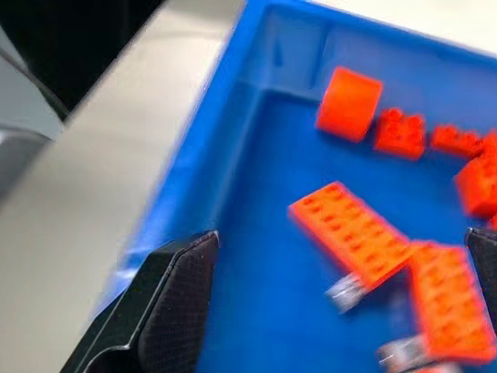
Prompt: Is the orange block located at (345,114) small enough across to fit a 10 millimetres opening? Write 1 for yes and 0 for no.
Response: 0

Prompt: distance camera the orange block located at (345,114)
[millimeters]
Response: around 225 millimetres

